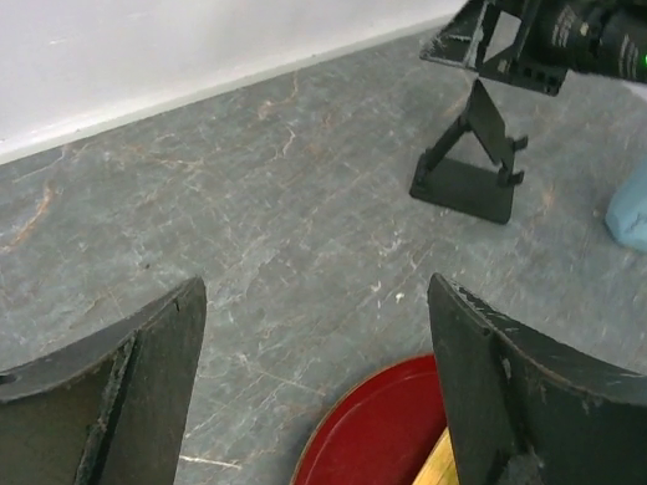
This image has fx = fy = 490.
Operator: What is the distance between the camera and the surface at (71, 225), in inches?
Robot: 19.6
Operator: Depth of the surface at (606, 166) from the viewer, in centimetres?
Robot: 60.3
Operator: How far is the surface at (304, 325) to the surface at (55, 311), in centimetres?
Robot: 22.9
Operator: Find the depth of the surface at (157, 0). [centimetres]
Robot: 52.4
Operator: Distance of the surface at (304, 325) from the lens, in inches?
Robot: 18.0
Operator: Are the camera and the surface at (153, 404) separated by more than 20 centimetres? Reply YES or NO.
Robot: NO
